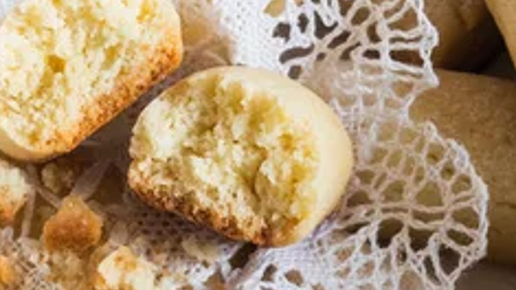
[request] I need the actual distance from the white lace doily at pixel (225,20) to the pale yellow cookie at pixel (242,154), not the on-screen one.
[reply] I get 1.3 in.
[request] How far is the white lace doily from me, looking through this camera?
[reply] I'd say 18.0 in.
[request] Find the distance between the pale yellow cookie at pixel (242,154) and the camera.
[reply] Depth: 17.0 in.
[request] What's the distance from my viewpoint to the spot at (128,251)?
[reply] The spot at (128,251) sits about 17.5 in away.
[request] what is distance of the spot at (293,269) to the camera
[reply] It's roughly 17.6 in from the lens.
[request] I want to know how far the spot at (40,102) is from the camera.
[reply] It's 17.3 in away.
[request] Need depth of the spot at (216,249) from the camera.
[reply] 17.6 in.
